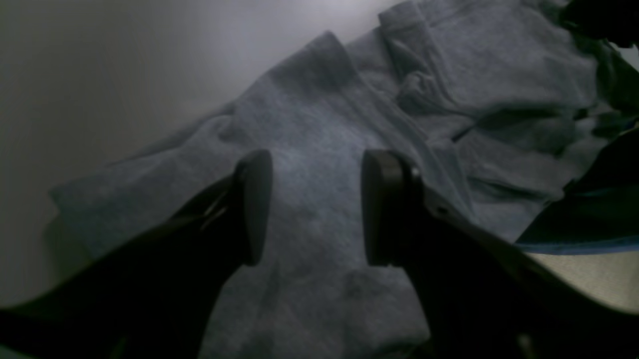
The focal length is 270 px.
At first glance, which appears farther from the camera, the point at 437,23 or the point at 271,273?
the point at 437,23

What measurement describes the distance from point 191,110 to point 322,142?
9.8cm

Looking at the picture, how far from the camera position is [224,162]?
7.00 inches

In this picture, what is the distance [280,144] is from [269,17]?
0.371 ft

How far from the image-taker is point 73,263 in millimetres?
164

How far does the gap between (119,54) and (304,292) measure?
0.212 metres

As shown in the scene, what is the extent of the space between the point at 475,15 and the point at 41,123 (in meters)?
0.350

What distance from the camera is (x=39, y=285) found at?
15.9 cm

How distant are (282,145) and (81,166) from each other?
13.1 cm

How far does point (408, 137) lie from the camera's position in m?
0.202

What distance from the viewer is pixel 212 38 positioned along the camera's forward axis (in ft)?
0.687

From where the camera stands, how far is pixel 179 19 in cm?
20.7

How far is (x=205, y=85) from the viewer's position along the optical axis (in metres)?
0.202

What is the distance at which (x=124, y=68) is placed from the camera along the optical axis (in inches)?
7.58

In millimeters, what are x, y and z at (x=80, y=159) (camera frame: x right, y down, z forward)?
(-161, -15, 176)

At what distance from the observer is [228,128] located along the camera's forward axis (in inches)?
7.25

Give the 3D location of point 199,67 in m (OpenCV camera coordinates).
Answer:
(-0.095, -0.087, 0.204)

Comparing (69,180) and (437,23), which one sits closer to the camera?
(69,180)

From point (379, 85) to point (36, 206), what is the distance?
0.247 meters

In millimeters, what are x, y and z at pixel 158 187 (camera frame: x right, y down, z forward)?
(-100, 3, 163)
